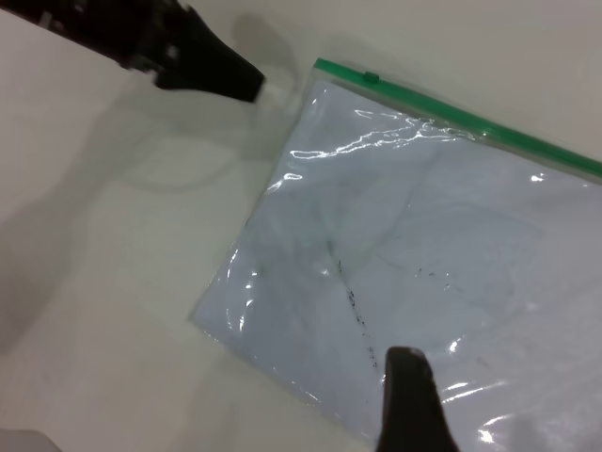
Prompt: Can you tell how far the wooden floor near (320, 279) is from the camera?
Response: I can't see the wooden floor here.

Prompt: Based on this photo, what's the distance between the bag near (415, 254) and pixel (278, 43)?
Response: Roughly 24.4 cm.

